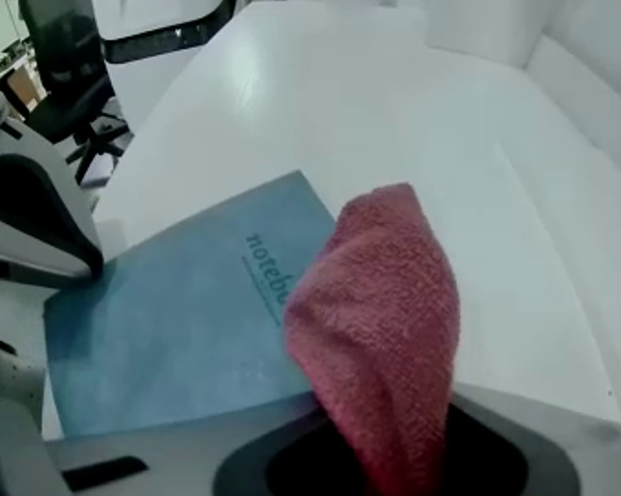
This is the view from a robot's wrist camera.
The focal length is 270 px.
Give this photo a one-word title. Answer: Workspace
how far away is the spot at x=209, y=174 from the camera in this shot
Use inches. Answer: 9.2 inches.
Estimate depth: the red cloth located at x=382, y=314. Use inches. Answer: 3.2 inches.
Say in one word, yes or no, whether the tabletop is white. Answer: Yes
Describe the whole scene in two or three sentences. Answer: A robot gripper holds a reddish-pink cloth above a white table, partly covering a blue notebook that lies on the surface. Grey and black gripper parts show along the bottom and left edges. A black office chair stands in the background at the upper left.
